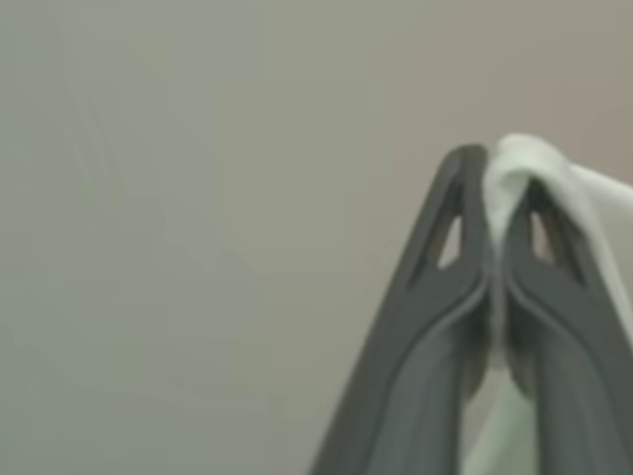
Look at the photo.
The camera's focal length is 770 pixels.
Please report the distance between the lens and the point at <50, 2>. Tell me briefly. It's 36.0 cm away.
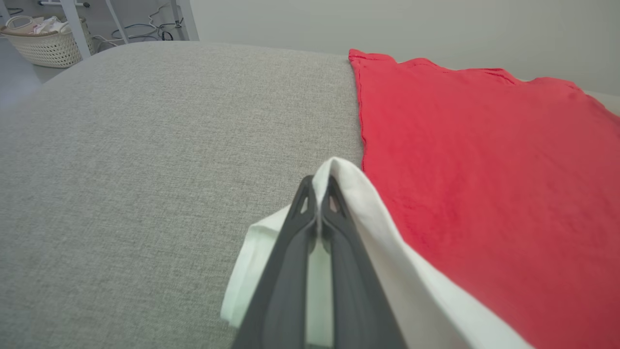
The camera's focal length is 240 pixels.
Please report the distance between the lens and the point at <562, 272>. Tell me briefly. It's 14.0 cm away.
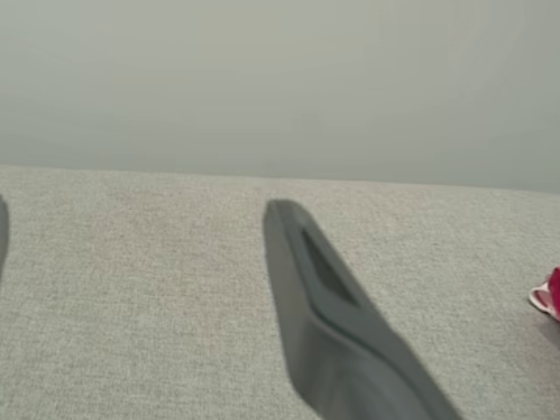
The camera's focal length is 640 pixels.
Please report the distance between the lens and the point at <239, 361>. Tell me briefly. It's 31.9 cm away.
